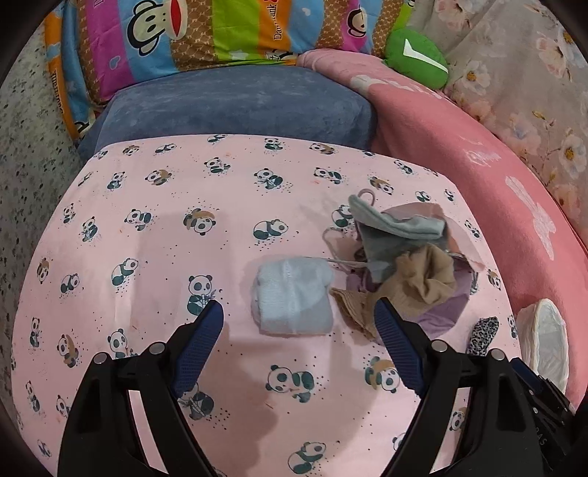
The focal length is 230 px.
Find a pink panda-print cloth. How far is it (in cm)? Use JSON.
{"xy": [165, 257], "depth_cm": 17.9}
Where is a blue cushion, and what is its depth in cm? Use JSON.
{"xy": [239, 106], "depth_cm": 39.1}
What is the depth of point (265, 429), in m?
0.117
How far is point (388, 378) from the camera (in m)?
0.150
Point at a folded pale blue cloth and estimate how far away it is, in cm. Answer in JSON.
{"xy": [291, 295], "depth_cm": 13.8}
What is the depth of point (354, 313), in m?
0.162
